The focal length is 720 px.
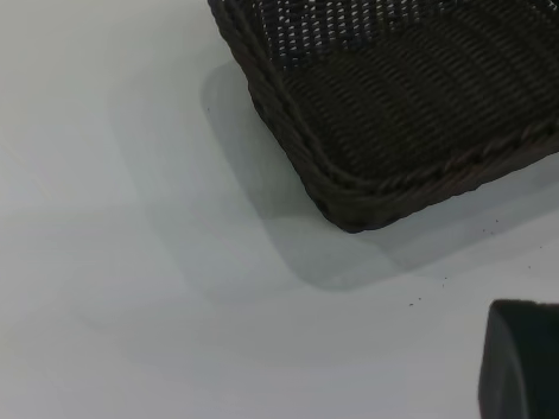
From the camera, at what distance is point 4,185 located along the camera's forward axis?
1.574 ft

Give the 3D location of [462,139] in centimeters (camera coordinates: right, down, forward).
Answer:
(12.5, -4.8, 50.3)

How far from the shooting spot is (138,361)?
41.9 cm

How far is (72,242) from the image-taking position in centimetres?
45.8

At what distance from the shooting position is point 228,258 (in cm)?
45.5

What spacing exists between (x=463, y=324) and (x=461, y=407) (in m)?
0.050

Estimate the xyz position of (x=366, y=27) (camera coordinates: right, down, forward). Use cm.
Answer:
(6.5, -13.7, 54.7)

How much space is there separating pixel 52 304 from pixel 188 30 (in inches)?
9.42

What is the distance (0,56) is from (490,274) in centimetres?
38.2

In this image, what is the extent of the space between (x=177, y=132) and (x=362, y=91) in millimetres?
136

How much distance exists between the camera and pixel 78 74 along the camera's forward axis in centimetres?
53.2

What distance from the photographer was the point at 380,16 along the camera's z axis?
0.548 meters

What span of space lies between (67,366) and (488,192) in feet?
0.941

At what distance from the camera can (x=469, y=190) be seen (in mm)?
477

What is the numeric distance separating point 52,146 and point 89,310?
0.128 m

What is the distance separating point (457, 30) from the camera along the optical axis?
0.557 metres

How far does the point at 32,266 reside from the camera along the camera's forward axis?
1.473 ft

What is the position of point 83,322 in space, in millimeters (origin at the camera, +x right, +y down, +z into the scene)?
(-116, 67, 431)
